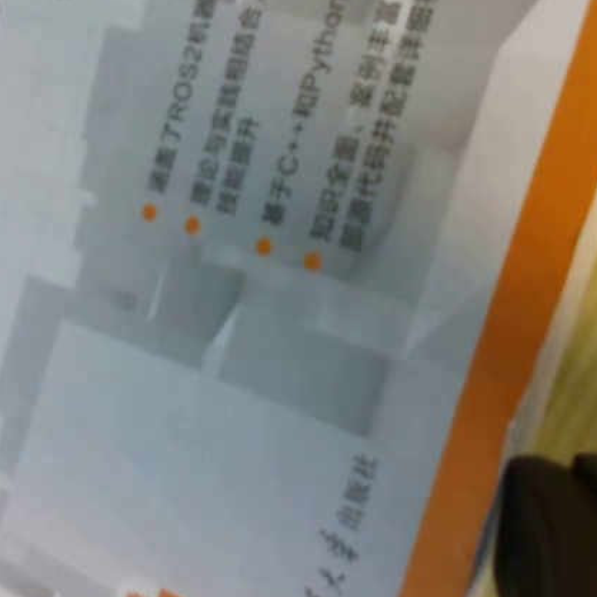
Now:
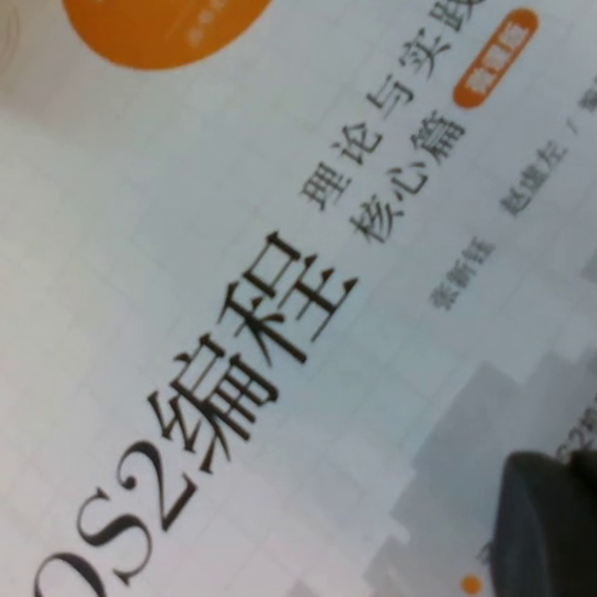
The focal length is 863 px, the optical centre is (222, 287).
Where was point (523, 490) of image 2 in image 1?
on the gripper
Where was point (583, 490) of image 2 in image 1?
on the gripper
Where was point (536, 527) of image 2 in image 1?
on the gripper
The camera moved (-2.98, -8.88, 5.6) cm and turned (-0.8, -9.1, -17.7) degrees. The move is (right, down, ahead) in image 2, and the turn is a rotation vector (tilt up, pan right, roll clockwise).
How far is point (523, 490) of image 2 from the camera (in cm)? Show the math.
In image 1: it moves with the camera, so can't triangulate
Depth ≈ 10.6 cm
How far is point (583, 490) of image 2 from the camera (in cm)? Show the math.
In image 1: it moves with the camera, so can't triangulate
Depth ≈ 10.2 cm
